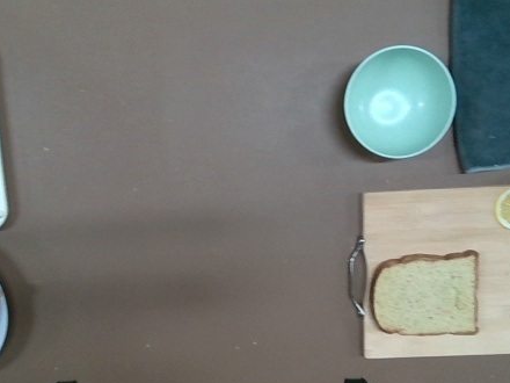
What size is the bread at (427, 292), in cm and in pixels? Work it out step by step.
Real size: about 14.3 cm
Endpoints: (372, 292), (475, 292)
Size in pixels = 475 - 372 = 103 px
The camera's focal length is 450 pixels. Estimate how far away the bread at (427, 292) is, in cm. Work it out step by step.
Depth = focal length * real size / size in pixels = 450 * 14.3 / 103 = 62.5 cm
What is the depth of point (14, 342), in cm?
66.3
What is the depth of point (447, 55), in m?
0.579
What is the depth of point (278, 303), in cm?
63.8
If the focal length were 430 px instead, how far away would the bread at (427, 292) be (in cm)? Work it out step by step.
Depth = focal length * real size / size in pixels = 430 * 14.3 / 103 = 59.7 cm
